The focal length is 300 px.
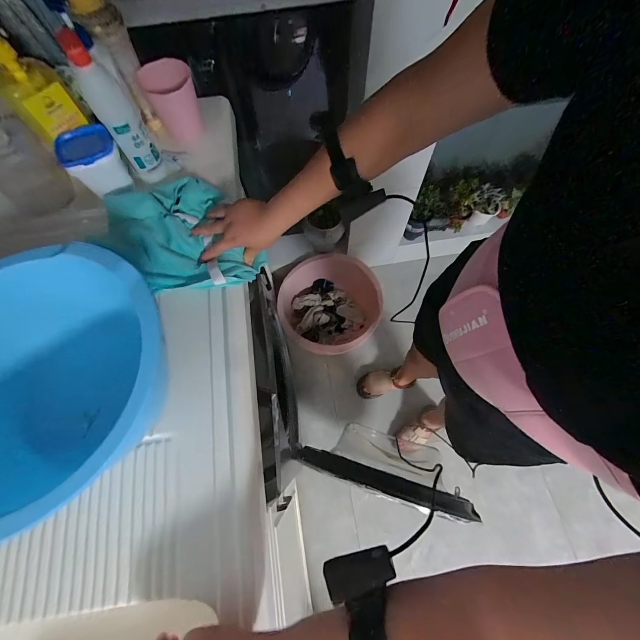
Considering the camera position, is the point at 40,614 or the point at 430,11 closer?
the point at 40,614

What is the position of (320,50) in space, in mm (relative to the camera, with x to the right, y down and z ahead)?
(2, -768, 842)

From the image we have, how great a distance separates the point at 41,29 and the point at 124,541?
86.2 centimetres

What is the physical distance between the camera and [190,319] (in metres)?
0.542

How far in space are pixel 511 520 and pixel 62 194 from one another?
5.592 feet

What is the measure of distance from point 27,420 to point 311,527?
1.003m

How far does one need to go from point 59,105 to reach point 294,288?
39.16 inches

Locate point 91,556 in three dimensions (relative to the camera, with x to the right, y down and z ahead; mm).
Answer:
(-325, 337, 421)

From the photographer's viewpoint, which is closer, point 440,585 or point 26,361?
point 440,585

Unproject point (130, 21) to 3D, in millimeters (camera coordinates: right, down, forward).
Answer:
(-416, -655, 650)

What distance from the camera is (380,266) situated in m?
1.521

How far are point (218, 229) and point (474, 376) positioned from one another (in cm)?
48.6

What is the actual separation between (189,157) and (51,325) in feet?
1.436

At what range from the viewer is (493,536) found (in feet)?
3.659

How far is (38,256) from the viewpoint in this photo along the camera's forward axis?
16.59 inches

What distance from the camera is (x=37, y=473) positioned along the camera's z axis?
41.1 cm

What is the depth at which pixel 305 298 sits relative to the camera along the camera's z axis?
1.430 metres

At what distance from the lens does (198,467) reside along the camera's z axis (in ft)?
1.700

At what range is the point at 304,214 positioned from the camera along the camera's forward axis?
47.7cm

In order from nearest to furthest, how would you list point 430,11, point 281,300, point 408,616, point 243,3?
point 408,616 < point 243,3 < point 430,11 < point 281,300

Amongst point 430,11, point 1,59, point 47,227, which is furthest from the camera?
point 430,11

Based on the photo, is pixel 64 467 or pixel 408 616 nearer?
pixel 408 616

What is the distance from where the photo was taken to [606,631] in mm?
200
